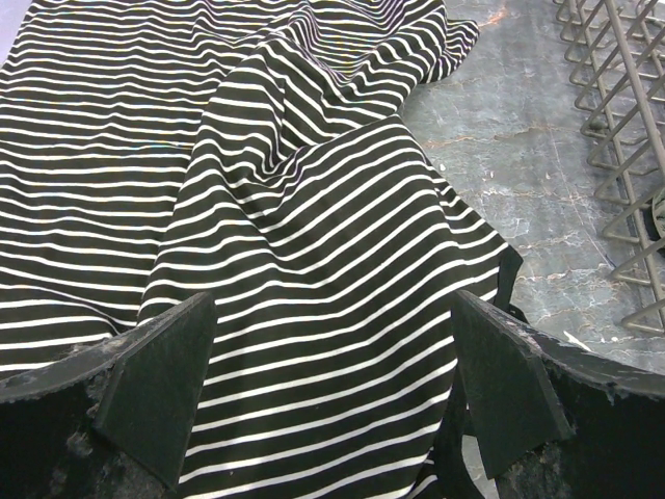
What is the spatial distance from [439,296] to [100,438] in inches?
5.32

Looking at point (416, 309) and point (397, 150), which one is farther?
point (397, 150)

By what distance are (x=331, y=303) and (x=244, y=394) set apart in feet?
0.180

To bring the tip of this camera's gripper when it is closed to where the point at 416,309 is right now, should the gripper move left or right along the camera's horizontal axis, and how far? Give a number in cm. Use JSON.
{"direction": "right", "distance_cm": 3.6}

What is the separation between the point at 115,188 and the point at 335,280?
0.455 feet

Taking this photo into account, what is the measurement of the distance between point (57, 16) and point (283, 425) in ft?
1.121

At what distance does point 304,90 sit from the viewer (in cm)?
23.6

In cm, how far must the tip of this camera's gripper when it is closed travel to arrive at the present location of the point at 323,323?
3.9

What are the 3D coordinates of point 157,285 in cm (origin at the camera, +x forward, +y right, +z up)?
(18.5, -8.3, -1.7)

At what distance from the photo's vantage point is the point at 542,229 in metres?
0.247

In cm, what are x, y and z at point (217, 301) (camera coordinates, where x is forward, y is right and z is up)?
(18.6, -5.6, -2.4)

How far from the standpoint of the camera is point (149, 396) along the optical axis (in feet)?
0.311

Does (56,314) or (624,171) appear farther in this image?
(624,171)

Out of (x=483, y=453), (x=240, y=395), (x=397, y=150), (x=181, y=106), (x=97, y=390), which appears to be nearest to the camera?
(x=97, y=390)

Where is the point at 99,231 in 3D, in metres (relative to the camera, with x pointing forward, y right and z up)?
(0.212, -0.127, 0.009)

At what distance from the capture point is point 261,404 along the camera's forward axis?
16.6 cm

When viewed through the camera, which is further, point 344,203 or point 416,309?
point 344,203

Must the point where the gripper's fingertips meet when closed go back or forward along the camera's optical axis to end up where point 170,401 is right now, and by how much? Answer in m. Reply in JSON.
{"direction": "back", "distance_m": 0.042}

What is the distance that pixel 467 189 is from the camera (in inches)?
10.11

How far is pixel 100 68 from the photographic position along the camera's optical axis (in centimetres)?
27.8

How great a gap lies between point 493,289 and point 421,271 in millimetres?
42

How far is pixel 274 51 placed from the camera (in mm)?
231

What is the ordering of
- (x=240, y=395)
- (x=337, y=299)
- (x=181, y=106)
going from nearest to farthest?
(x=240, y=395) < (x=337, y=299) < (x=181, y=106)

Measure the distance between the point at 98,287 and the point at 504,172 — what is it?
24.8 cm

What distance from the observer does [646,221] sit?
256mm

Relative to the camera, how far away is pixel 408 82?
0.820 ft

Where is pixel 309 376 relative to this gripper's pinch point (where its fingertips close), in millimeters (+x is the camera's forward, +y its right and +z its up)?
(25, -10, -36)
